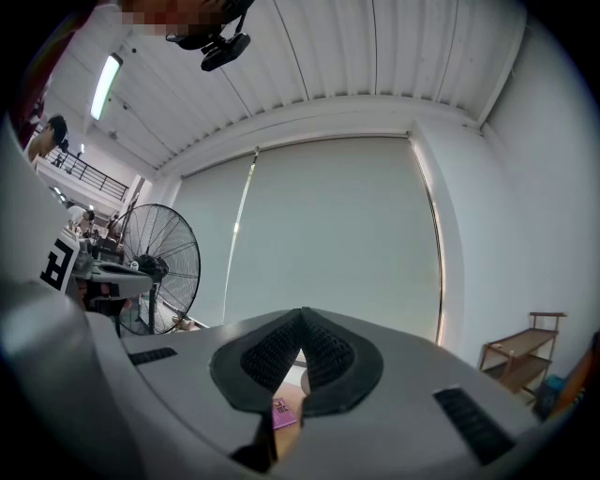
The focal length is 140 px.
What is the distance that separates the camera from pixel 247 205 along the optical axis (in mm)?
1348

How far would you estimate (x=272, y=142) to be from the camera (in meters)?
1.496

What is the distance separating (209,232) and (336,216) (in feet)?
4.466

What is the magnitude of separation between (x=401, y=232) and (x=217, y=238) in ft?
5.585

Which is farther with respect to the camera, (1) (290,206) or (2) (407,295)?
(1) (290,206)

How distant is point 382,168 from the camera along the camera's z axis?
1.096m

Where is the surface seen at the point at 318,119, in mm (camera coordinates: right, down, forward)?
(161, -1269, 1225)

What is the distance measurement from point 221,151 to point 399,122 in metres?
2.254

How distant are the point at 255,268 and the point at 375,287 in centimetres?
93.9

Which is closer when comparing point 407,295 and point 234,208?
point 407,295

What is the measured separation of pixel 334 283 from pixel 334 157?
114.9 centimetres

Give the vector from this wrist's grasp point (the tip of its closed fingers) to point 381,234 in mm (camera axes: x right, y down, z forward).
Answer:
(582, -83, 853)

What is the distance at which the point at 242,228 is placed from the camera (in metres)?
1.287

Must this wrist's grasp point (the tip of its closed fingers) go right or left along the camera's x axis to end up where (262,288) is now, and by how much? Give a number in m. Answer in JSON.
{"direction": "left", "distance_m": 0.316}

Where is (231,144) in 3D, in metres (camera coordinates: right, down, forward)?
(-0.972, -1.272, 1.570)

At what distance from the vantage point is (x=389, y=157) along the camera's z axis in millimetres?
1109

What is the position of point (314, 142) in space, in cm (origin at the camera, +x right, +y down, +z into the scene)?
(12.6, -105.9, 137.2)

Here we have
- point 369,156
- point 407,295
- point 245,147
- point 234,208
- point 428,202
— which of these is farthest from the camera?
point 245,147

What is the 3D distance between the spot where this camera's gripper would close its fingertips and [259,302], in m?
1.107

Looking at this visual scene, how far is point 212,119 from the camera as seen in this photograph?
137.4 centimetres

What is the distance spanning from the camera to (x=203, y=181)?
176.2 centimetres

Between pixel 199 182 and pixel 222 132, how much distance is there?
2.707 ft

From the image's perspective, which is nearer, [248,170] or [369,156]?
[369,156]

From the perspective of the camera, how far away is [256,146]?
155.5 centimetres

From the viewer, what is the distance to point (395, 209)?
0.978 metres

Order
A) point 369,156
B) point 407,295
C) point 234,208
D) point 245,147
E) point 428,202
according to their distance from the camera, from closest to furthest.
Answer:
point 407,295, point 428,202, point 369,156, point 234,208, point 245,147

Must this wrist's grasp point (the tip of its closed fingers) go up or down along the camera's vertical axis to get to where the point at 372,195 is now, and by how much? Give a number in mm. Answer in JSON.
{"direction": "up", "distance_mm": 408}
